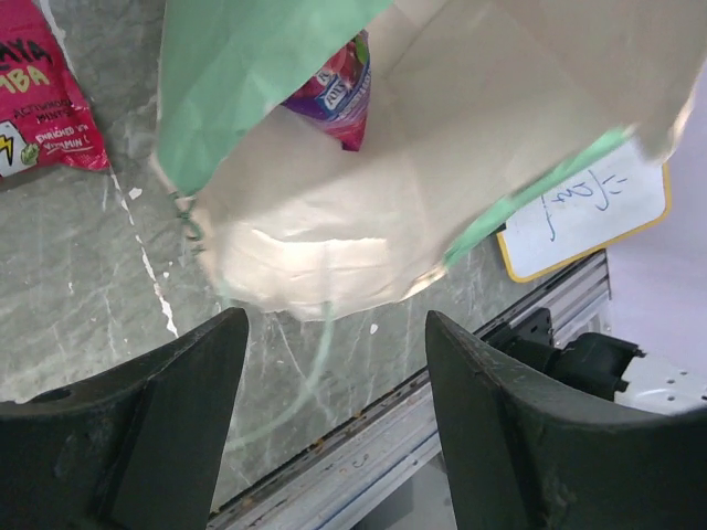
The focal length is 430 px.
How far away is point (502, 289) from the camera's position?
21.71 inches

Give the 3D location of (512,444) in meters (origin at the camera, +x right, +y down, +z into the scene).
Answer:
(0.026, 0.028, 0.069)

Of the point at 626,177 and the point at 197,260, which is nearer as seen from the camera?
the point at 197,260

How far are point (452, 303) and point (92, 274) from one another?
359mm

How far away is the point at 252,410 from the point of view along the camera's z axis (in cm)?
35.9

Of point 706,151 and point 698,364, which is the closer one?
point 706,151

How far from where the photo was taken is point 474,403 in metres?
0.090

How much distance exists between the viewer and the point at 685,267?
2.060ft

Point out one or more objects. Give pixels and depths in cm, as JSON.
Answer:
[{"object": "red packet", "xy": [44, 110], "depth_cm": 24.6}]

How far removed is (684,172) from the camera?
586 millimetres

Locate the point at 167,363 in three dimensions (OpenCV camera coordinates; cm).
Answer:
(-4.0, 2.1, 9.4)

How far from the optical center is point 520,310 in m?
0.585

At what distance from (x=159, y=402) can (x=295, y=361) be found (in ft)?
0.989

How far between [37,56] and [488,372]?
0.986 feet

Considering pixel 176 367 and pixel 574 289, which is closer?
pixel 176 367

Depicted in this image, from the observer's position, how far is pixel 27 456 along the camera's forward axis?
0.051 meters

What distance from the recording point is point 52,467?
5.6 cm

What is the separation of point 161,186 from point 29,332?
0.408 ft
